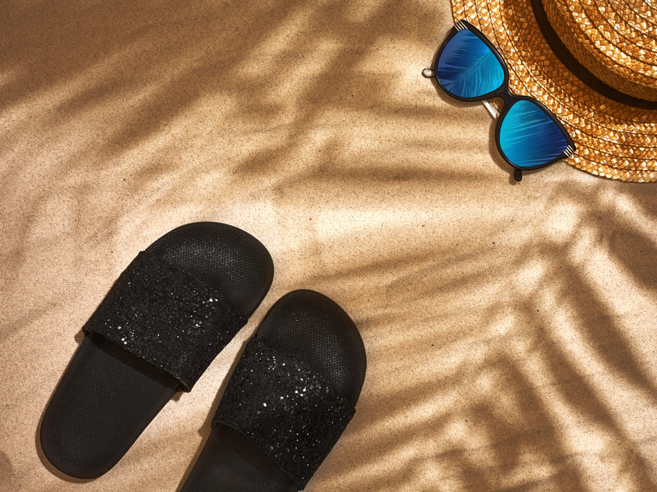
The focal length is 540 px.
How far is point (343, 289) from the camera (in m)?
0.489
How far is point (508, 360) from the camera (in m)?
0.493
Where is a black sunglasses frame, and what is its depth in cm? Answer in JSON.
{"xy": [503, 96], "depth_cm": 45.8}
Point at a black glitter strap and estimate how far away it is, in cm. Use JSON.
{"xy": [166, 318], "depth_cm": 45.3}
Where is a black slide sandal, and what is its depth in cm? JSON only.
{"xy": [152, 341], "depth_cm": 45.1}
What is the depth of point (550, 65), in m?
0.437
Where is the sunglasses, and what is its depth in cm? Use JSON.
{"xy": [489, 82], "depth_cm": 45.7}
